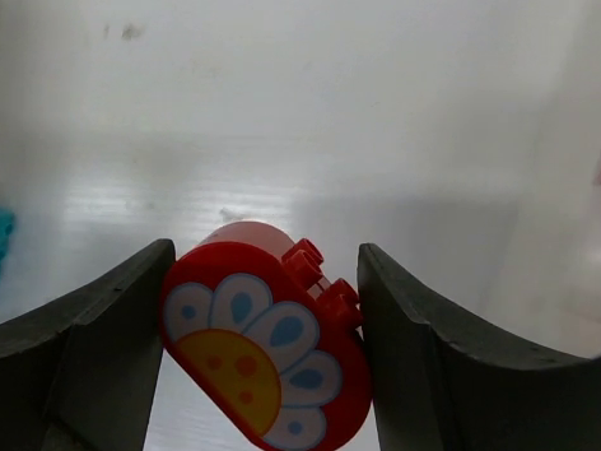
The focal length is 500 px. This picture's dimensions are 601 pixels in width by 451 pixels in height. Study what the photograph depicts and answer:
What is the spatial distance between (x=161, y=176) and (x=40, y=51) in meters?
0.11

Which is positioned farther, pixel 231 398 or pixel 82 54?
pixel 82 54

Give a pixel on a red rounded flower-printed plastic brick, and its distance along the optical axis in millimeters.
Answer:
[268, 353], 125 millimeters

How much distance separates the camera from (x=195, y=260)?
0.404 ft

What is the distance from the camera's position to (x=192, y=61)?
271 millimetres

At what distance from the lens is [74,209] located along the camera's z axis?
11.26 inches

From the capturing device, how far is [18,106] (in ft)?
0.94

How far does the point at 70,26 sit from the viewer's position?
0.28 m

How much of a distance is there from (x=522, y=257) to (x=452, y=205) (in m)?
0.04

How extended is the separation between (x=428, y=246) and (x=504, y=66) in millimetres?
100

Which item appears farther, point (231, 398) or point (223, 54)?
point (223, 54)

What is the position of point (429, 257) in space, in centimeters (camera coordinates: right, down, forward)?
(6.7, 1.7, 26.3)

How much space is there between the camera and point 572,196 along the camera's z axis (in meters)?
0.25

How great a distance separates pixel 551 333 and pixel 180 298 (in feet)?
0.67

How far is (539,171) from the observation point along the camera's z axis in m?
0.25

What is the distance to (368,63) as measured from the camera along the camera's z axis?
0.852 ft

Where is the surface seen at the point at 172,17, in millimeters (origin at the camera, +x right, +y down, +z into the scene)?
(-72, -117, 271)

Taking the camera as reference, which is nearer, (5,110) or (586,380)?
(586,380)
